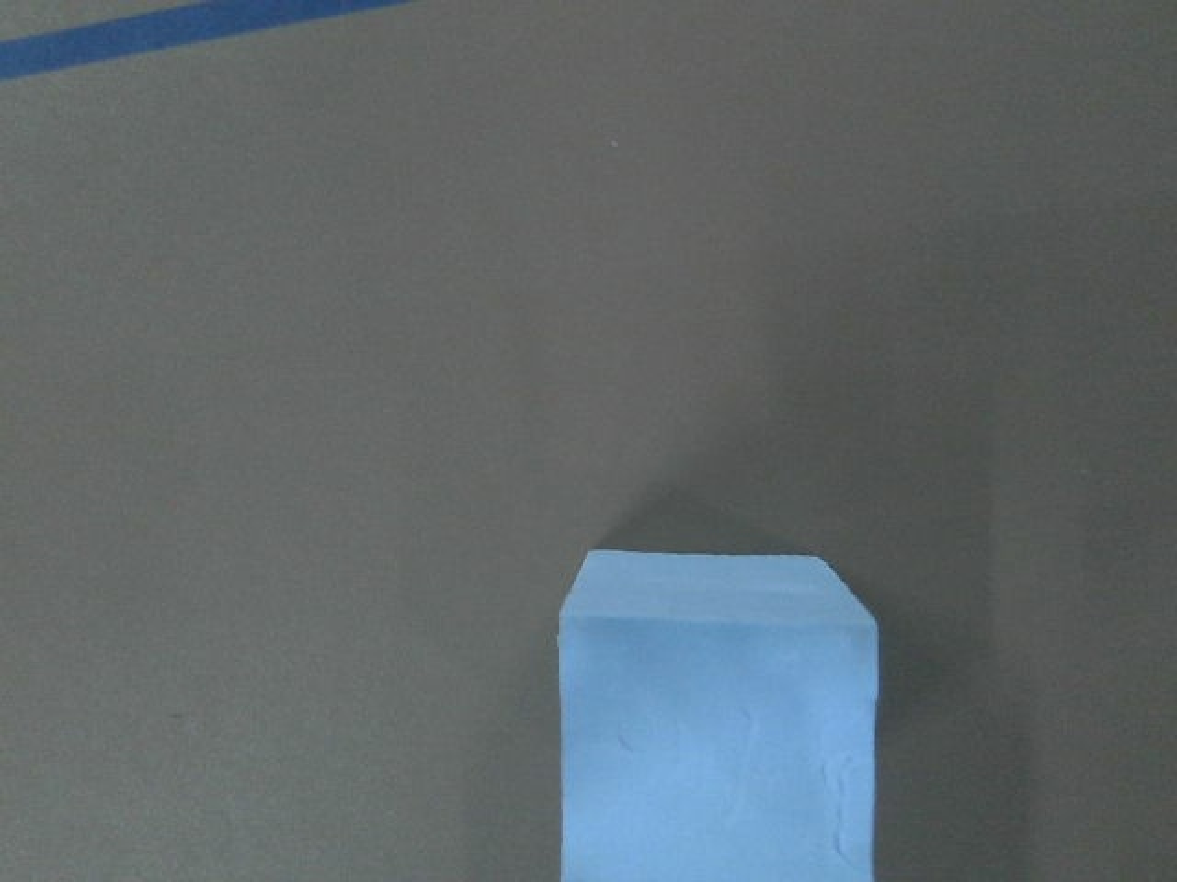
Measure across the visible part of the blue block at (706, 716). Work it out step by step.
Real span: about 5.0 cm
Edge pixels: (563, 716), (874, 716)
Apparent span = 874 - 563 = 311 px
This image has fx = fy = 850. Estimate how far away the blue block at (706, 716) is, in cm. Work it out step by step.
Distance from the camera = focal length * real span / apparent span = 850 * 5.0 / 311 = 13.7 cm
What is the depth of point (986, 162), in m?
0.189
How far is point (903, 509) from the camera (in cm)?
19.7
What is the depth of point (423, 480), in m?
0.209
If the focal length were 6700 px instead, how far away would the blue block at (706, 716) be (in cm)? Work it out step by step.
Distance from the camera = focal length * real span / apparent span = 6700 * 5.0 / 311 = 107.7 cm
